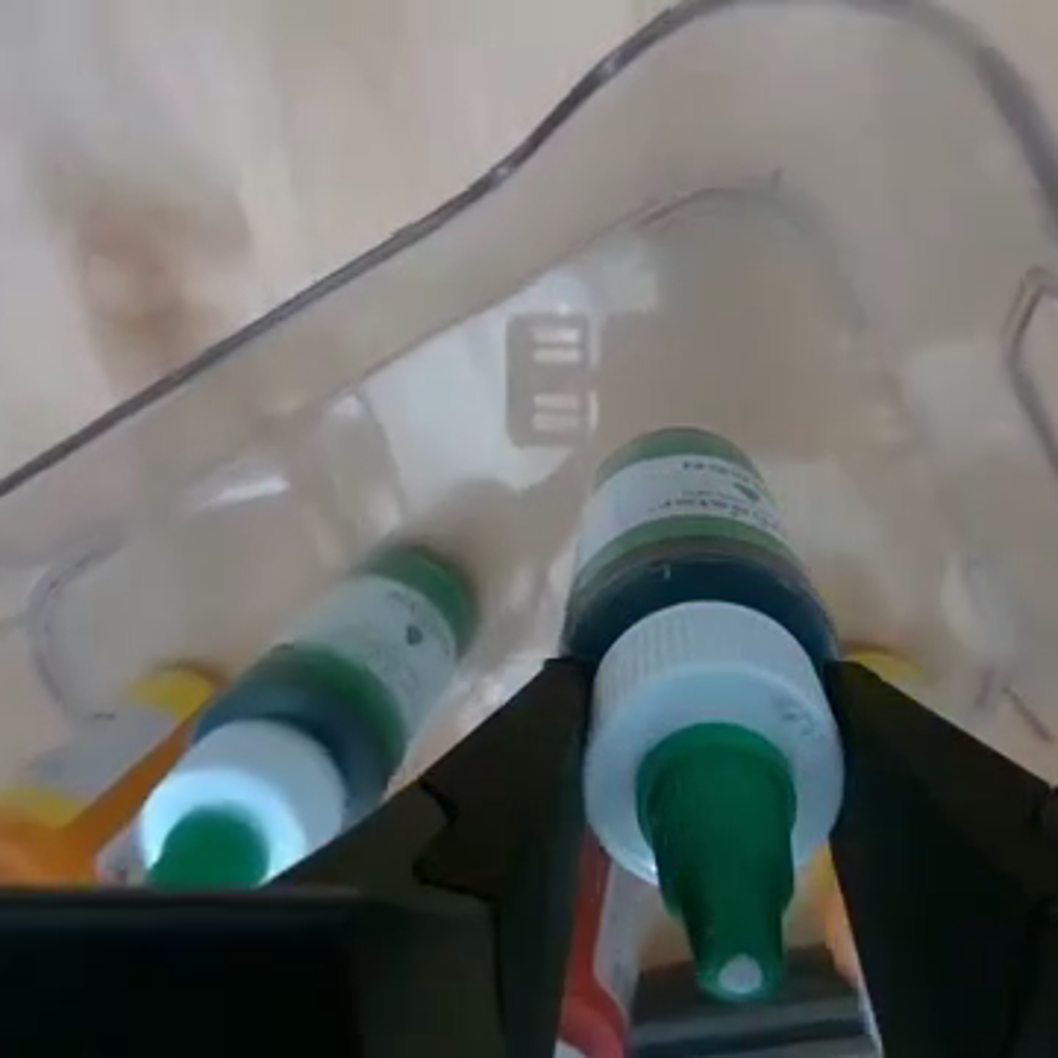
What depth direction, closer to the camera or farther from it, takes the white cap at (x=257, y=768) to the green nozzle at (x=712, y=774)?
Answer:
closer
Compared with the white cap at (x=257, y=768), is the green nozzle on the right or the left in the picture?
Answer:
right
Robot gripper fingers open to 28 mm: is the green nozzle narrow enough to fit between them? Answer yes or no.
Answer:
yes
